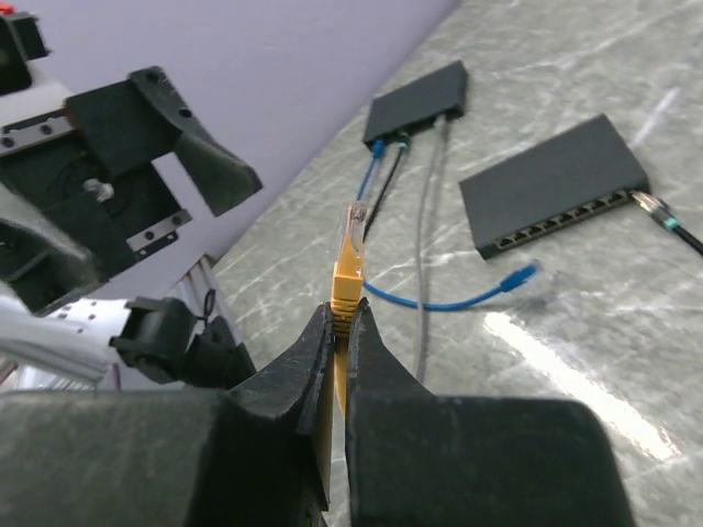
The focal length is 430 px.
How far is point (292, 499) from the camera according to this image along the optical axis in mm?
62

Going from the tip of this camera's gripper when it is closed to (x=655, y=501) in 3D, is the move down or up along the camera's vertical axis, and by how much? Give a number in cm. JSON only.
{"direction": "down", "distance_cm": 13.3}

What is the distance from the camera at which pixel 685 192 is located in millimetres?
363

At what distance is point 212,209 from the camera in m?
0.28

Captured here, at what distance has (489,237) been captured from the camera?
425 millimetres

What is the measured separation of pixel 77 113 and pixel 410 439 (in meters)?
0.29

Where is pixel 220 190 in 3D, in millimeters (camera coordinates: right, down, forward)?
(-83, -42, 256)

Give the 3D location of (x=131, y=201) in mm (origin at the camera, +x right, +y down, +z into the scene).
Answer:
(-145, -38, 272)

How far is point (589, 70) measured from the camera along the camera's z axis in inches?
19.80

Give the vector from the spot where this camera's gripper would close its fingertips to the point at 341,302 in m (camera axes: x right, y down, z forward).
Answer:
(0.000, -0.006, -0.015)

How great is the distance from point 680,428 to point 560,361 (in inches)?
3.44

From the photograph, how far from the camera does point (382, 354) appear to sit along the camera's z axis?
3.83 inches

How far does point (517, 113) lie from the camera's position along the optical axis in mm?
533

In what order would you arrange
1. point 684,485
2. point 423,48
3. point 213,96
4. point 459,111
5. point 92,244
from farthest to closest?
point 423,48
point 213,96
point 459,111
point 684,485
point 92,244

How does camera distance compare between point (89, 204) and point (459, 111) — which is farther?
point (459, 111)

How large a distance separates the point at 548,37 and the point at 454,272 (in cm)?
37.2

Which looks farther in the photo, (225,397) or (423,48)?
(423,48)

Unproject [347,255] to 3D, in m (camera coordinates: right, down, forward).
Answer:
(-0.004, -0.002, 0.131)

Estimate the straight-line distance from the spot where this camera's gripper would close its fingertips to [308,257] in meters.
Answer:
0.48

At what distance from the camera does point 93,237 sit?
24.5 centimetres

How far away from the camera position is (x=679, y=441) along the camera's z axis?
0.28 m

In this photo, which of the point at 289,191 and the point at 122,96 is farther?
the point at 289,191

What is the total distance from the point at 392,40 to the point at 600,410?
2.376 ft

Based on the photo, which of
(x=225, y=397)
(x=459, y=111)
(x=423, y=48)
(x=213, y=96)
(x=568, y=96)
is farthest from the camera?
(x=423, y=48)

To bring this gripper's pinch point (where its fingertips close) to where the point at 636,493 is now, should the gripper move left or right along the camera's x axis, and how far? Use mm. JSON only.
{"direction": "right", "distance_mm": 185}

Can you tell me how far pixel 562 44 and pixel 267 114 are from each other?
18.56 inches

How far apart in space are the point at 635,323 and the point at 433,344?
0.17 metres
